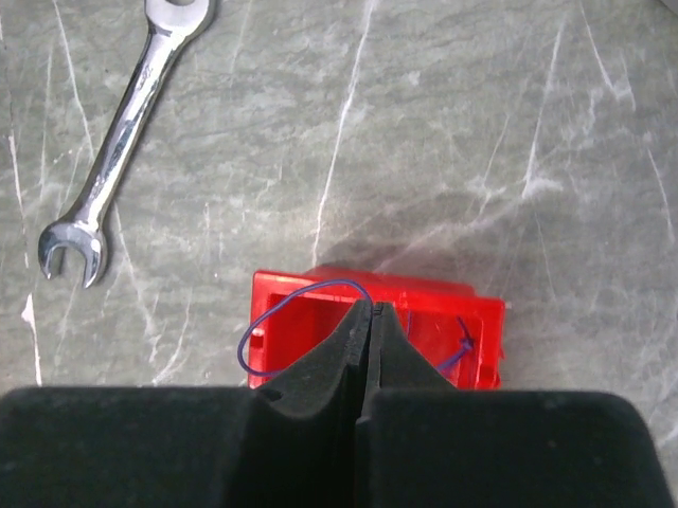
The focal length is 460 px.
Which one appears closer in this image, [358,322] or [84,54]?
[358,322]

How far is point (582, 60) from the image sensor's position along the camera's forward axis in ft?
0.813

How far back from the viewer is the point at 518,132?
26.1cm

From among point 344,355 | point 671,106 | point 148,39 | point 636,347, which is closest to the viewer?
point 344,355

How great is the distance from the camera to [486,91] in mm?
262

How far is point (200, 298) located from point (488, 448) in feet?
1.020

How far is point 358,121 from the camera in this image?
0.282 metres

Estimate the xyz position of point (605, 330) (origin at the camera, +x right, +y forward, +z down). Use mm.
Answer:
(164, 265, 47)

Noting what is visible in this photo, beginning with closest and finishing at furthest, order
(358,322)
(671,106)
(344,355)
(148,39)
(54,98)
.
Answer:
(344,355) < (358,322) < (671,106) < (148,39) < (54,98)

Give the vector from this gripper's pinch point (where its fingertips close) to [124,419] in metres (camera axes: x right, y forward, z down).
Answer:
(-0.026, -0.115, -0.006)

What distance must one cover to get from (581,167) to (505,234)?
58mm

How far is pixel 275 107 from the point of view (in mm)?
293

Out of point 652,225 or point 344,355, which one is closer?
point 344,355

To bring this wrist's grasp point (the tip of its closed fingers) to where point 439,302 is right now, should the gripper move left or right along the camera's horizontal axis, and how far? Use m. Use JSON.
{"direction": "right", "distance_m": 0.035}

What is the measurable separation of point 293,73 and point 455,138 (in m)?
0.107

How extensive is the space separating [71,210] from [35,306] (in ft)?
0.265

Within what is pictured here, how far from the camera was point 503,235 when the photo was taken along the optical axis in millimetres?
271

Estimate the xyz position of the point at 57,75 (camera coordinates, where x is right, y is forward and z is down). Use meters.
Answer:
(-0.184, 0.323, -0.118)

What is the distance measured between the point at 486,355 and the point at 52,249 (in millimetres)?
297

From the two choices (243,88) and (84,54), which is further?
(84,54)

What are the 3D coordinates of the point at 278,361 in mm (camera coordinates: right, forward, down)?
(-30, 241, 55)

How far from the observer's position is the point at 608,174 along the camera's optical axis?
0.829ft

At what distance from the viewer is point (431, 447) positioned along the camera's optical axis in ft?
0.099

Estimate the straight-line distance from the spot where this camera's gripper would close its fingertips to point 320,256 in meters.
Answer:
0.153

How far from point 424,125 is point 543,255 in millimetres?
107

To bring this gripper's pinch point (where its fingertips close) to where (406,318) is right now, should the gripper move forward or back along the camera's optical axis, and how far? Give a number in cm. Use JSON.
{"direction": "forward", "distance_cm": 13.9}

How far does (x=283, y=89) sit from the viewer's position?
29.0 centimetres
